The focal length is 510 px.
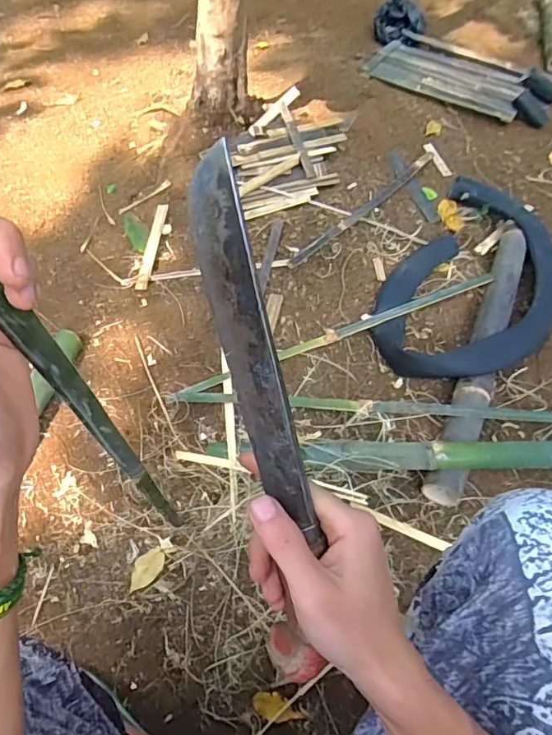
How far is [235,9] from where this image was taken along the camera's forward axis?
1.098m

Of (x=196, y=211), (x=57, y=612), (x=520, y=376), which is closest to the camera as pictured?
(x=196, y=211)

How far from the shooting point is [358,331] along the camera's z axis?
1.105 meters

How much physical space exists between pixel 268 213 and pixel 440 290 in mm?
421

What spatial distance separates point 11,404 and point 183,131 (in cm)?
121.1

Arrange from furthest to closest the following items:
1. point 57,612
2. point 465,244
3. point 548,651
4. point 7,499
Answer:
point 465,244, point 57,612, point 548,651, point 7,499

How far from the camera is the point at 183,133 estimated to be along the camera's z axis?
126.8 cm

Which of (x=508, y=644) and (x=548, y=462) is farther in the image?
(x=548, y=462)

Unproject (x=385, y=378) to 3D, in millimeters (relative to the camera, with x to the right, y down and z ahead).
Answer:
(214, 26, 1045)

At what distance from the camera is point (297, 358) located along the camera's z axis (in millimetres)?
1032

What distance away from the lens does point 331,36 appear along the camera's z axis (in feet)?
6.429

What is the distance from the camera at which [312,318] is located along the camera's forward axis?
108.5 centimetres

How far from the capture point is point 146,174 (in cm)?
127.0

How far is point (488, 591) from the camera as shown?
0.398 meters

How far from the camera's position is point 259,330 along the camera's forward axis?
0.276m

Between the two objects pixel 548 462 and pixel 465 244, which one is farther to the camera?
pixel 465 244

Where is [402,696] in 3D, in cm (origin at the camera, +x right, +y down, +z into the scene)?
(7.0, 18.6, 28.3)

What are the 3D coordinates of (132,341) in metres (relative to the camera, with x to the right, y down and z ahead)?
(-0.298, -0.051, 1.020)

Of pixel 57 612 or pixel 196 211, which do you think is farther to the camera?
pixel 57 612

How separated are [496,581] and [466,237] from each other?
1.054 m

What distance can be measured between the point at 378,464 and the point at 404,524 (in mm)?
119

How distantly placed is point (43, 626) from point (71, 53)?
6.229 feet

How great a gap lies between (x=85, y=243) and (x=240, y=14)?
1.925ft
